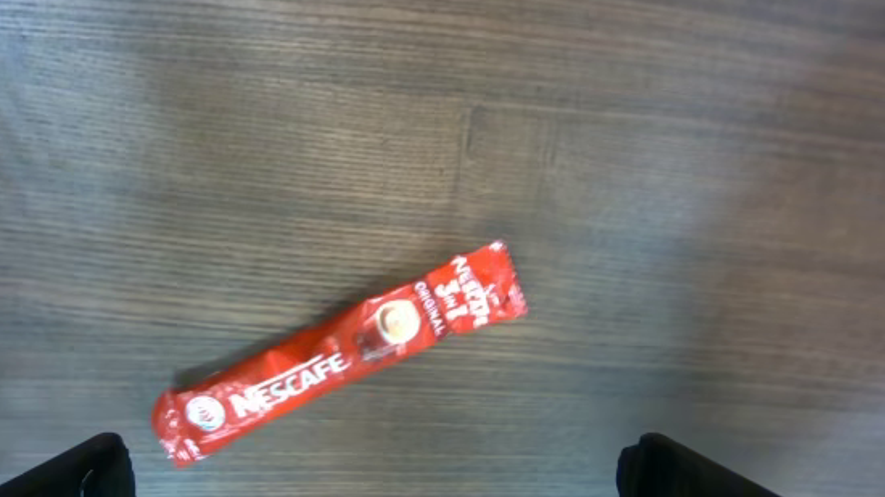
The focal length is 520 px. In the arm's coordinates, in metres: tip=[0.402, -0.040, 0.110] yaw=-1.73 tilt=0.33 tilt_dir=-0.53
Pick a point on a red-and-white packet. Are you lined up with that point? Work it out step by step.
Red-and-white packet: at (467, 296)
Spot straight below the gripper: (346, 322)
Gap right in the picture ~ 0.048 m
Gap up in the picture ~ 0.010 m
Picture right, in the arm's axes = (cos(yaw), sin(yaw)) = (cos(-1.73), sin(-1.73)) = (-0.159, -0.987)
Picture up, in the arm's axes = (-sin(yaw), cos(yaw)) = (0.987, -0.159)
Move = gap right * picture right + gap up * picture up = 0.048 * (-0.159, -0.987) + 0.010 * (0.987, -0.159) = (0.002, -0.049) m
Goal = tip + move = (0.402, -0.040) + (0.002, -0.049) = (0.404, -0.089) m
Length of the move = sqrt(0.002**2 + (-0.049)**2) = 0.049 m
Lined up (within 0.02 m)? 0.049 >= 0.02, so no
